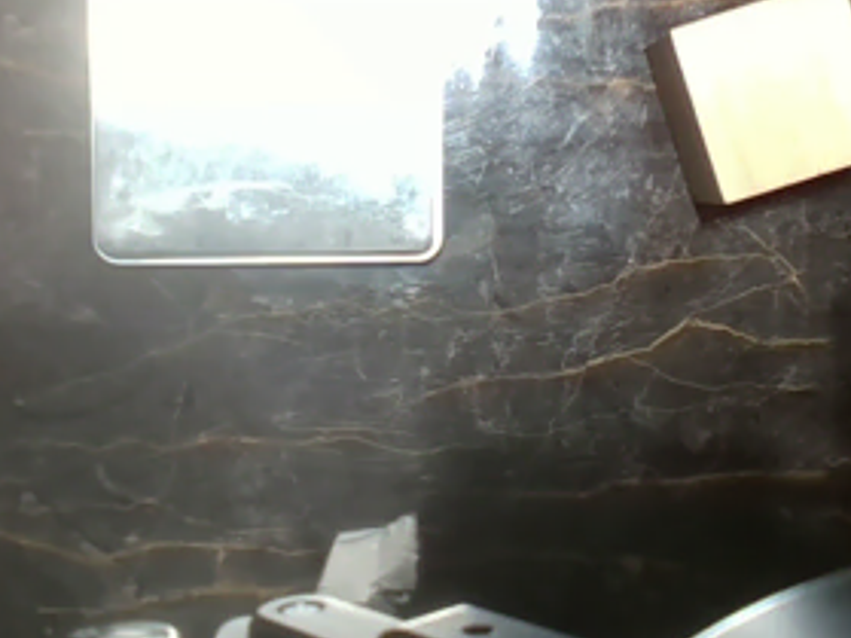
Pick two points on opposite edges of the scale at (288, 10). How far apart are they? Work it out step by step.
Actual span ≈ 11.1 cm
Edge pixels: (89, 50), (462, 50)
Span in the image = 462 − 89 = 373 px
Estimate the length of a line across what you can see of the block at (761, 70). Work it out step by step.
Actual span ≈ 4.9 cm
Edge pixels: (741, 7), (797, 181)
Span in the image = √((797 − 741)² + (181 − 7)²) = 183 px
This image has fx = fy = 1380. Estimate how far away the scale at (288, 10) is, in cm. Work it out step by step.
Distance = focal length × actual span / span in the image = 1380 × 11.1 / 373 = 41.1 cm
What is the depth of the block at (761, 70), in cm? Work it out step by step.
Distance = focal length × actual span / span in the image = 1380 × 4.9 / 183 = 37.0 cm
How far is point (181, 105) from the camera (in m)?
0.411
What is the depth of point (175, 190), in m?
0.410
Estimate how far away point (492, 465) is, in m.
0.424
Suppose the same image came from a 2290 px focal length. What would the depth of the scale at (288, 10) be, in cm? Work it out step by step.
Distance = focal length × actual span / span in the image = 2290 × 11.1 / 373 = 68.1 cm
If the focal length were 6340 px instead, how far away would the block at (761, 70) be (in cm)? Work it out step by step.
Distance = focal length × actual span / span in the image = 6340 × 4.9 / 183 = 169.8 cm
